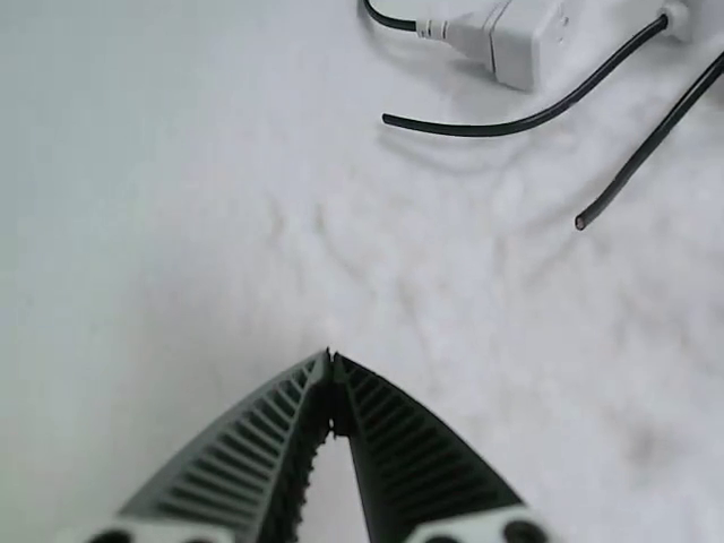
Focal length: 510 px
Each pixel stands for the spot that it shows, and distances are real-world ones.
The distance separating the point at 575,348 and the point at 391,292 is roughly 6.7 centimetres.
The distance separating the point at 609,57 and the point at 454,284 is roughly 11.5 centimetres.
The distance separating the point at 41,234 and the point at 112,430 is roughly 11.7 centimetres.
